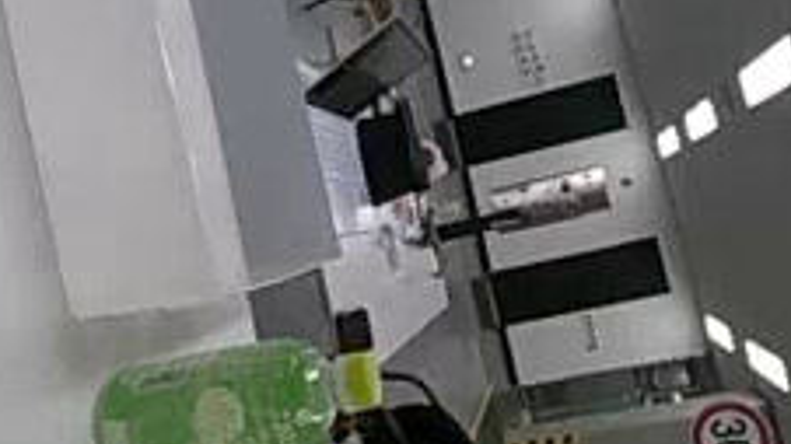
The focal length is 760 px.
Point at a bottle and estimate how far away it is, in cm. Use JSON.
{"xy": [232, 407], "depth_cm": 40.0}
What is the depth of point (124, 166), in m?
0.403
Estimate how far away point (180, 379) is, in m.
0.414
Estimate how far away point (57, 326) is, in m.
0.404
